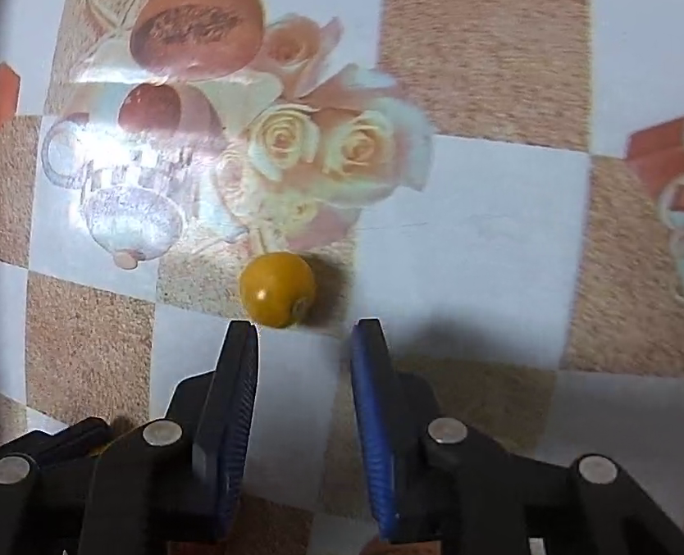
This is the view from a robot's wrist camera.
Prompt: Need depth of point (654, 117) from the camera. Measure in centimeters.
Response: Approx. 12.5 centimeters

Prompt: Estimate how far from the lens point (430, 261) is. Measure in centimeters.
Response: Approx. 14.4 centimeters

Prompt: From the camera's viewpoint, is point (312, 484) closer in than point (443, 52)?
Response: Nope

